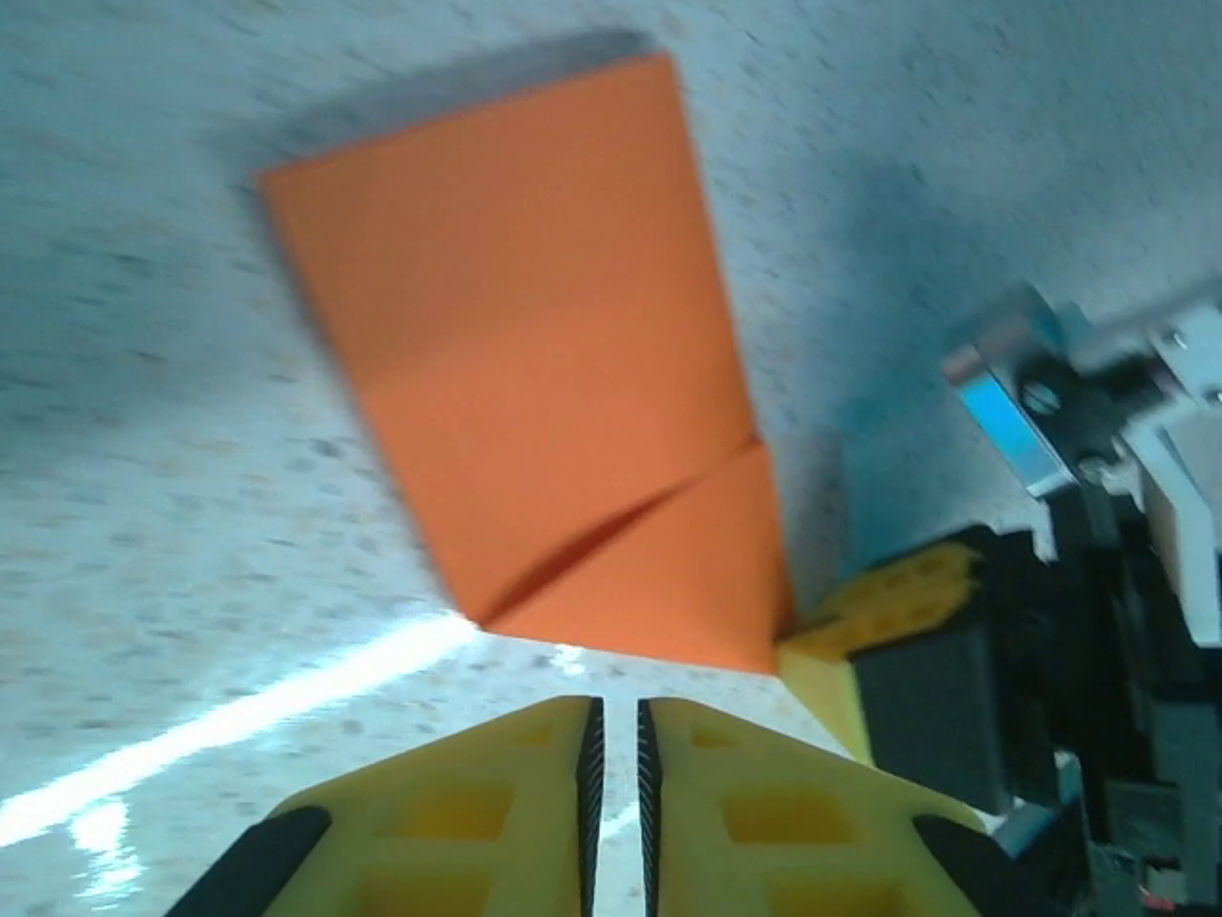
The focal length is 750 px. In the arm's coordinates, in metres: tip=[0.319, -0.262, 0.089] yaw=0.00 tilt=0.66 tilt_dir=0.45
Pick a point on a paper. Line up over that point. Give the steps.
Paper: at (556, 383)
Spot straight below the gripper: (406, 556)
Offset right in the picture ≈ 0.033 m
Offset up in the picture ≈ 0.035 m
Picture right, in the arm's axes = (cos(yaw), sin(yaw)) = (cos(0.00), sin(0.00)) = (1.000, 0.000)
Picture up, in the arm's axes = (-sin(yaw), cos(yaw)) = (0.000, 1.000)
Move = offset right × picture right + offset up × picture up = 0.033 × (1.000, 0.000) + 0.035 × (0.000, 1.000) = (0.033, 0.035) m
Target = tip + move = (0.319, -0.262) + (0.033, 0.035) = (0.352, -0.227) m
Distance to move = √(0.033² + 0.035²) = 0.048 m
Lined up before the move (within 0.02 m)? 0.048 ≥ 0.02, so no
